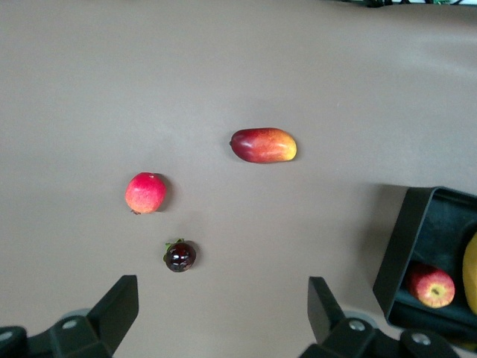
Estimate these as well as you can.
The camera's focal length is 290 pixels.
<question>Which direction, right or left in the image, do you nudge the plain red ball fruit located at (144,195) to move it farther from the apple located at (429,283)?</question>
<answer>left</answer>
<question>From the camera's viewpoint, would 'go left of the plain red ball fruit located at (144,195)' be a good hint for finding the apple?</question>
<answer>no</answer>
